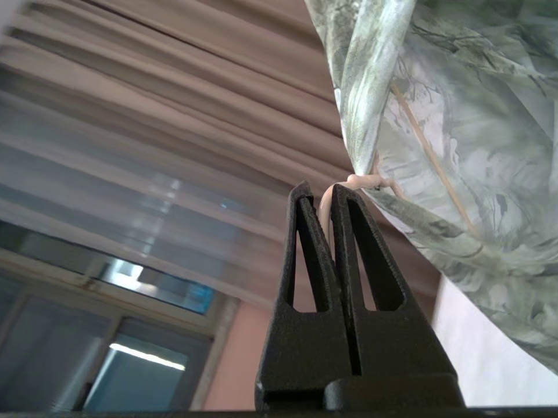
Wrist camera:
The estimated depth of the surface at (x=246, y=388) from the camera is 4.4 feet.
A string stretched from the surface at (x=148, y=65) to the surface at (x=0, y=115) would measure 2.0 feet.
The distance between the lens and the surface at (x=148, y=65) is 4.9 feet.
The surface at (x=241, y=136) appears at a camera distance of 4.9 feet.
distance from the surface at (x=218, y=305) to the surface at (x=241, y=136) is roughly 2.2 feet
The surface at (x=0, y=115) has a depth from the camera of 4.9 feet.
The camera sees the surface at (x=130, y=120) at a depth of 5.0 feet.
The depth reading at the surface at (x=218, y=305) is 4.7 feet.
